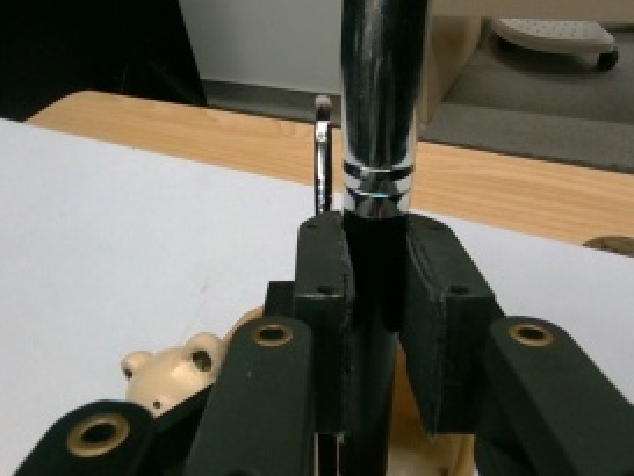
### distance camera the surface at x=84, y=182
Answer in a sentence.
From the lens, the surface at x=84, y=182 is about 14.7 inches away.

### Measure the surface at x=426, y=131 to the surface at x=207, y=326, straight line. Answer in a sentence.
Between the surface at x=426, y=131 and the surface at x=207, y=326, the distance is 52.4 inches.

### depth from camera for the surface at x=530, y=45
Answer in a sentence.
Relative to the camera, the surface at x=530, y=45 sits at a depth of 62.5 inches.

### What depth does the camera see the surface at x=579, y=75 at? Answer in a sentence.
Looking through the camera, the surface at x=579, y=75 is about 62.0 inches away.

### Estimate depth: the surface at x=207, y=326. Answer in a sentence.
The camera sees the surface at x=207, y=326 at a depth of 10.0 inches.

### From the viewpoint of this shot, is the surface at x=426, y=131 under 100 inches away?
Yep

